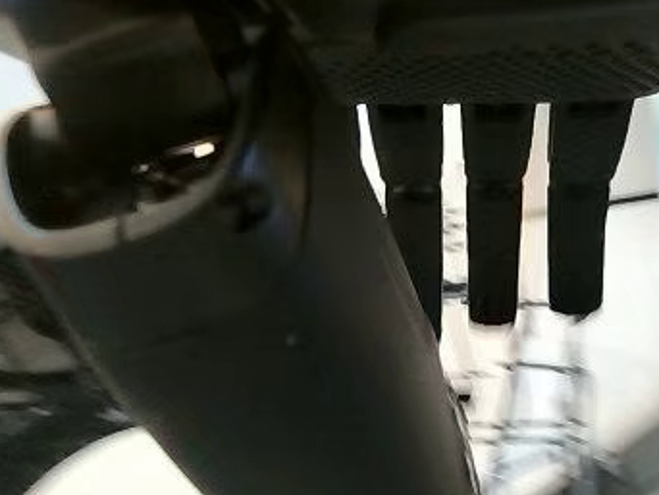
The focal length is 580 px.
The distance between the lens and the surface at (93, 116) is 2 in.
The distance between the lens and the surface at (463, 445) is 4 in.
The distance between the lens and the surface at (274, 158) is 2 in.
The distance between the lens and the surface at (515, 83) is 3 in.
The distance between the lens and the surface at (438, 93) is 3 in.
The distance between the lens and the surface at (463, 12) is 2 in.
